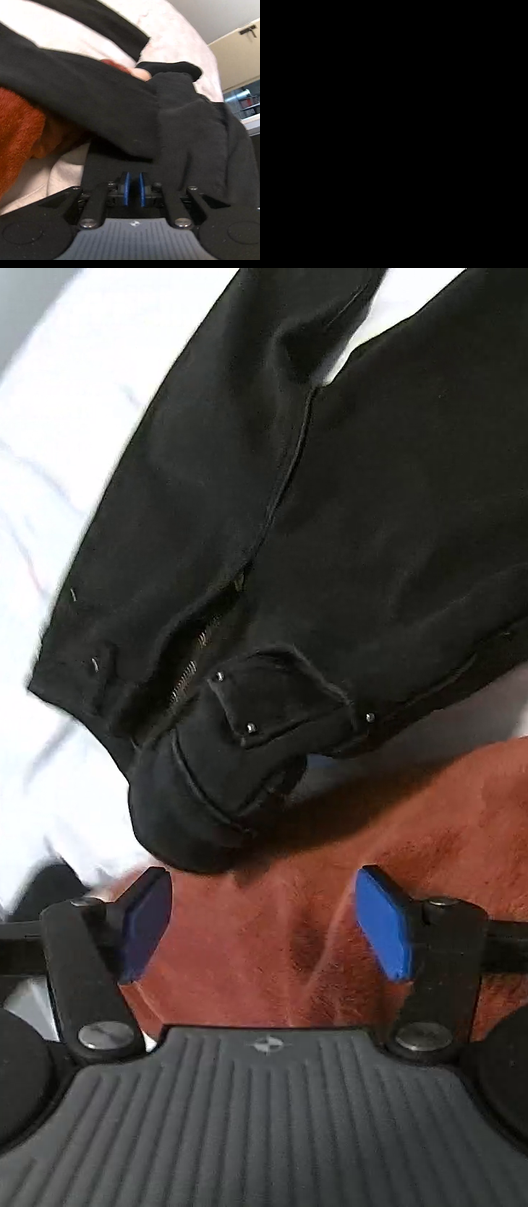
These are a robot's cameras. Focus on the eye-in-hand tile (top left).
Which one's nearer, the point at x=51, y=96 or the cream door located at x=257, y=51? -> The point at x=51, y=96
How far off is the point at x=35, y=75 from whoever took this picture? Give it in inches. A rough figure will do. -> 6 inches
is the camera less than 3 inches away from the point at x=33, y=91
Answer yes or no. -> No
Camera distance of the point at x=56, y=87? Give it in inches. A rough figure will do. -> 6 inches
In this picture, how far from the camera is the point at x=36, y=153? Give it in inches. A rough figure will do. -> 7 inches
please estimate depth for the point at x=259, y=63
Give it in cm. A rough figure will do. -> 148 centimetres
